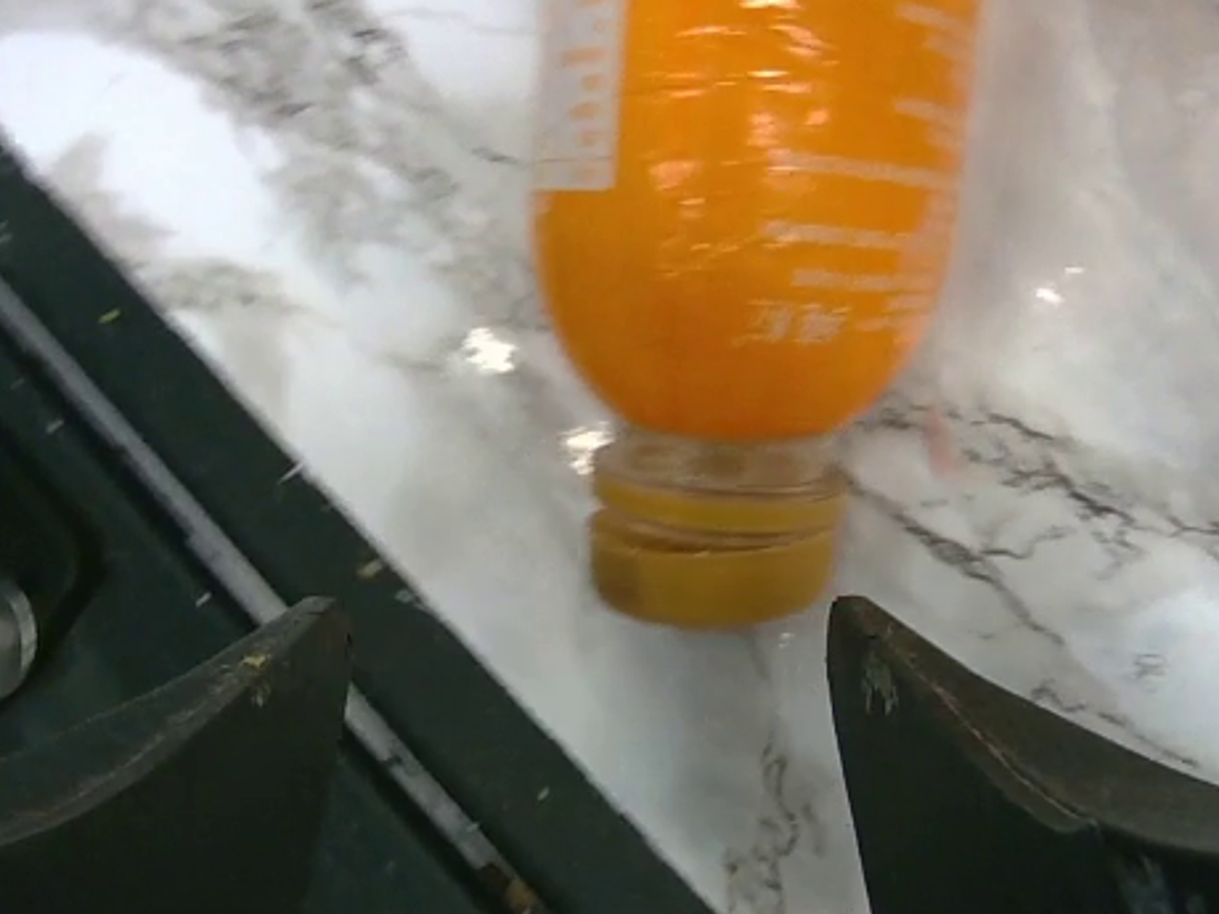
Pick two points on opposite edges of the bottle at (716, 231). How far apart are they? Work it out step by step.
True size ≈ 5.9 cm
Edges: (535, 223), (951, 243)
Size in the image = √((951 − 535)² + (243 − 223)²) = 416 px
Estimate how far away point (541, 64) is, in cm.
14.5
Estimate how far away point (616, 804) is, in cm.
20.0
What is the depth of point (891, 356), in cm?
14.7
